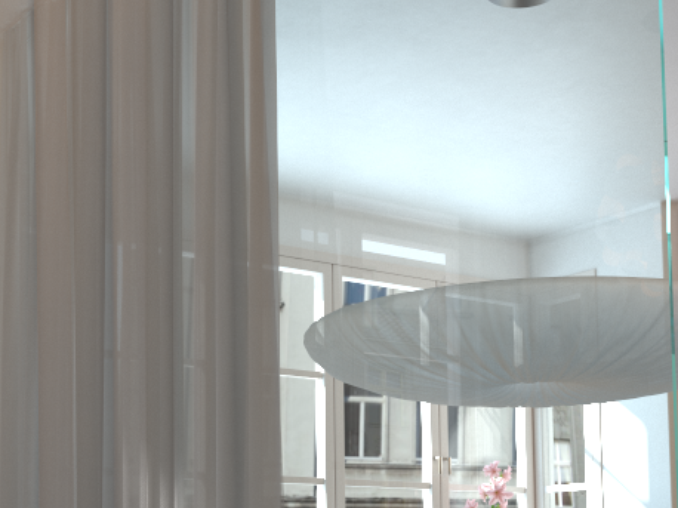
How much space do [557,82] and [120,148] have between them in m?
1.16

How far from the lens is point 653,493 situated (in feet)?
7.30

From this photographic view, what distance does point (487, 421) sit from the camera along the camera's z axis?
259 centimetres

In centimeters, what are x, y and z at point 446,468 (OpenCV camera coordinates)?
(22, 44, 267)

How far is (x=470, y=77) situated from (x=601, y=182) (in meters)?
0.46

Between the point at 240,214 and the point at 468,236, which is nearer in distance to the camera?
the point at 240,214

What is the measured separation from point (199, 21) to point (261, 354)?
17.6 inches

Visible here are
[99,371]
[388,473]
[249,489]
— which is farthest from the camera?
[388,473]

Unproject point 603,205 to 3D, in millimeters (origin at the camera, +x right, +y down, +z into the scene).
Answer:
(478, -85, 2431)

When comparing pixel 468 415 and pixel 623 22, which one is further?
pixel 468 415

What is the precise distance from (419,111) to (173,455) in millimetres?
1453

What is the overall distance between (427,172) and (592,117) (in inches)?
18.5

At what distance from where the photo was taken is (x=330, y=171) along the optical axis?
10.3ft

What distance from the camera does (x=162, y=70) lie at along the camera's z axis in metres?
1.72

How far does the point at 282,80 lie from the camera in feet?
11.1

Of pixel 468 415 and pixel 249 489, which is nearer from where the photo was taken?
pixel 249 489

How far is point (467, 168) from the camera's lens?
2753mm

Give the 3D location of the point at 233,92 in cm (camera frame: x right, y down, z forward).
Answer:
(-15, -22, 185)

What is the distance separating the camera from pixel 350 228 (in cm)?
306

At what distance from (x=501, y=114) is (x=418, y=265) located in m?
0.36

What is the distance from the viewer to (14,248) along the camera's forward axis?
5.19 ft

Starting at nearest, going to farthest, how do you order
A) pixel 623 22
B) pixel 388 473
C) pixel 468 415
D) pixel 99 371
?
pixel 99 371
pixel 623 22
pixel 468 415
pixel 388 473

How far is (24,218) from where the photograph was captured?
160cm
